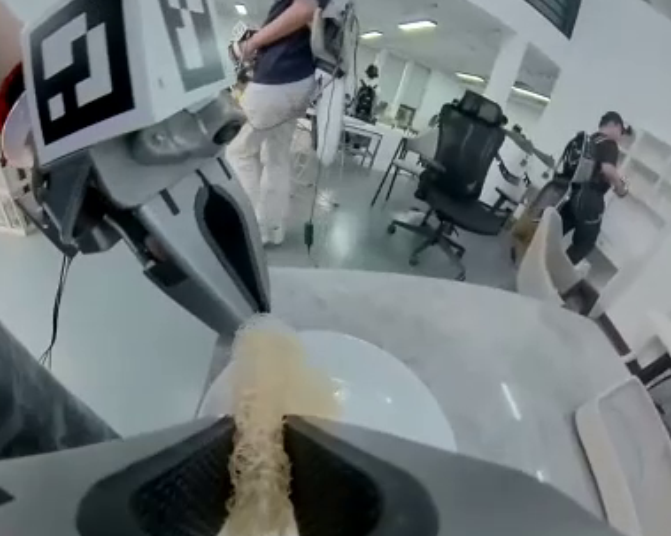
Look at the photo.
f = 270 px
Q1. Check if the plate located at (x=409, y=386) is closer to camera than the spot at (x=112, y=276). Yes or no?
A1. Yes

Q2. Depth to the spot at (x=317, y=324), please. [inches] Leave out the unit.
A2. 7.9

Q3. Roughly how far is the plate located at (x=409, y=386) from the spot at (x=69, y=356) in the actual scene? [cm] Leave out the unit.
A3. 115.7

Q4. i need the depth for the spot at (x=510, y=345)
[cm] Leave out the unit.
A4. 26.3

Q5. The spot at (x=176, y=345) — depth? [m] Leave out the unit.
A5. 0.875

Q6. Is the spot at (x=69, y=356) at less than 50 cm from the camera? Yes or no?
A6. No

